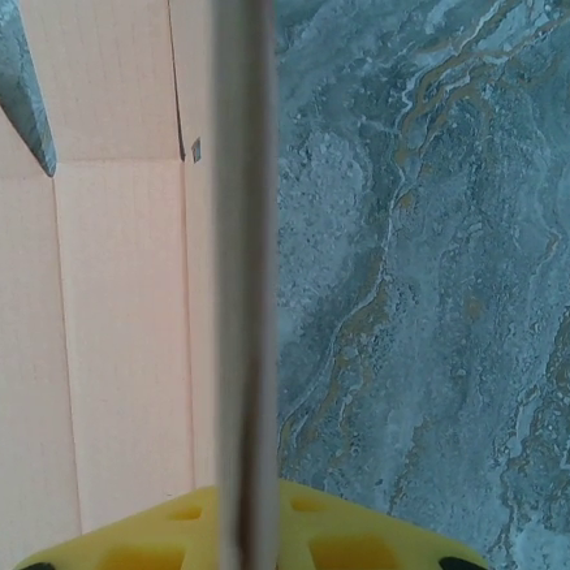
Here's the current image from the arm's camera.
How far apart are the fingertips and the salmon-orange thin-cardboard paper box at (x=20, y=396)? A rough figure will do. Roughly 9 cm.
